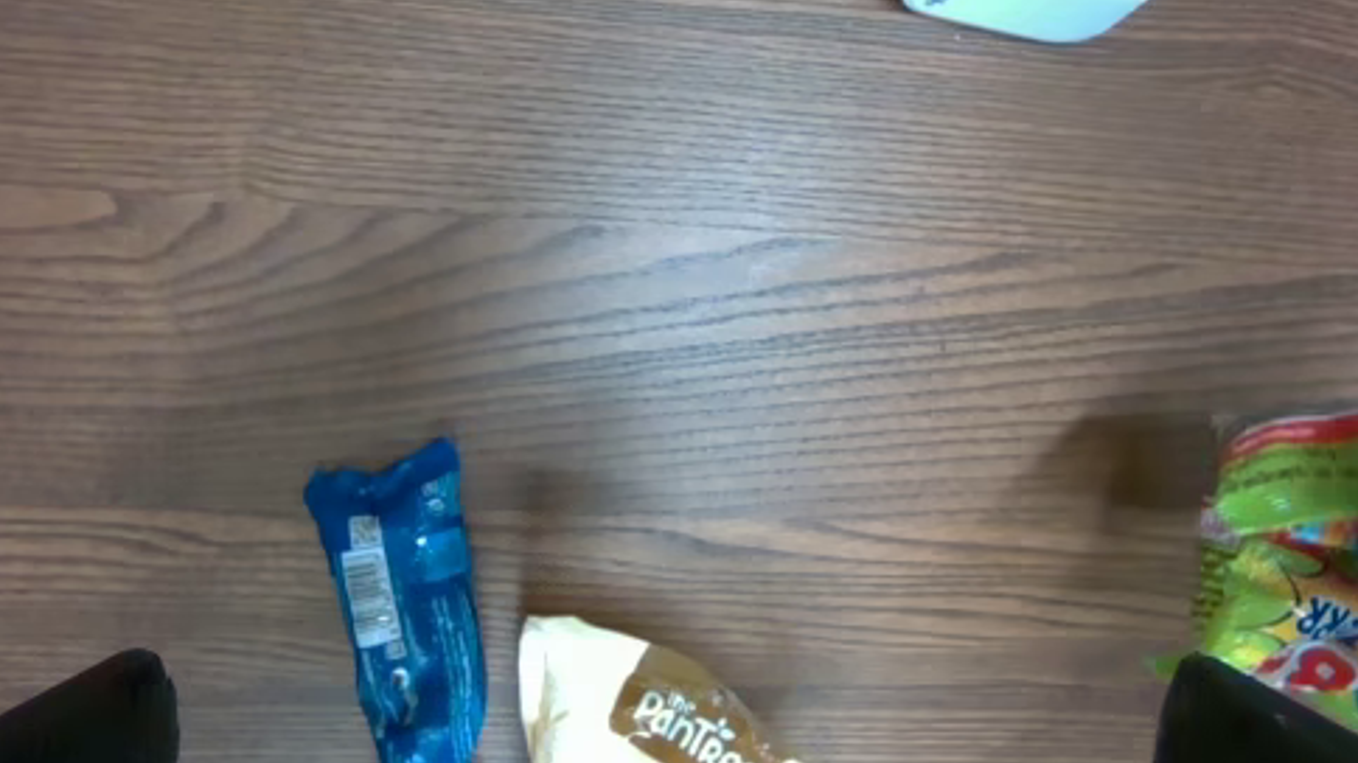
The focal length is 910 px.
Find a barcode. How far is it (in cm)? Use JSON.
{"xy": [366, 562], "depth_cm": 34.2}
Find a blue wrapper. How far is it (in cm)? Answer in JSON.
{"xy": [385, 511], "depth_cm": 34.7}
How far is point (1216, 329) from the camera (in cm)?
41.1
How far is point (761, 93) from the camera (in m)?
0.38
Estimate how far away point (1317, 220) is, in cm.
41.3
